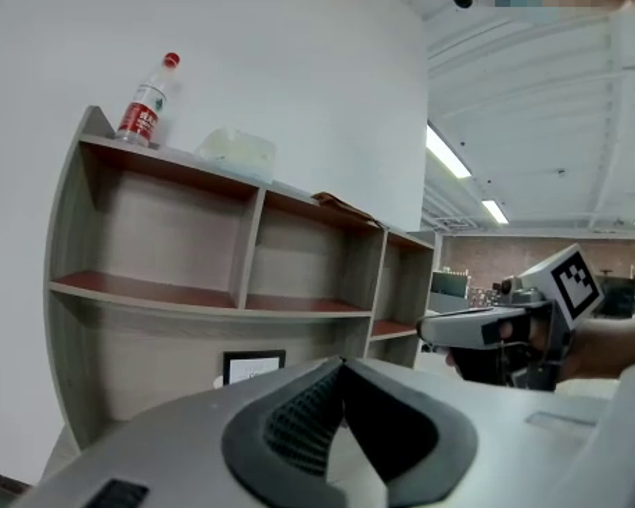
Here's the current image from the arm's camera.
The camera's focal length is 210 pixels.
**Question:** So how far away from us is the spot at (x=258, y=107) in this picture? Roughly is fine.
**Answer:** around 46 centimetres

**Question:** Which one is farther, camera-wise: the spot at (x=445, y=282) or the spot at (x=302, y=432)?
**Answer:** the spot at (x=445, y=282)

**Question:** Depth comparison between the spot at (x=322, y=306) and the spot at (x=437, y=189): which is farther?
**Answer:** the spot at (x=437, y=189)

**Question:** distance from the spot at (x=508, y=332) to the spot at (x=445, y=282)? Roughly is fine.
**Answer:** around 275 centimetres

**Question:** Is it the case that the spot at (x=508, y=332) is closer to the camera than the spot at (x=244, y=397)?
**Answer:** no

**Question:** What's the length of the vector from the spot at (x=258, y=107) to the spot at (x=322, y=306)? Roughly is fine.
**Answer:** around 51 centimetres

